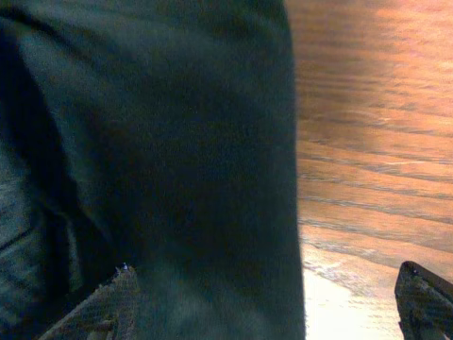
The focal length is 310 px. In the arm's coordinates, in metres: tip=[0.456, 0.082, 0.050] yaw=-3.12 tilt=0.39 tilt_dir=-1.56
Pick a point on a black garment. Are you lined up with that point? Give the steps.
Black garment: pixel (126, 93)
Going straight down, the gripper lands at: (257, 230)
Error right in the image ≈ -0.065 m
Error up in the image ≈ 0.067 m
Image right, in the arm's axes = (cos(yaw), sin(yaw)) = (cos(-3.12), sin(-3.12)) = (-1.000, -0.022)
Image up, in the arm's axes = (-sin(yaw), cos(yaw)) = (0.022, -1.000)
Move = error right × image right + error up × image up = -0.065 × (-1.000, -0.022) + 0.067 × (0.022, -1.000) = (0.066, -0.066) m
Goal = tip + move = (0.456, 0.082) + (0.066, -0.066) = (0.522, 0.016) m
Length of the move = √(0.066² + (-0.066)²) = 0.093 m
Lined up (within 0.02 m)? 0.093 ≥ 0.02, so no
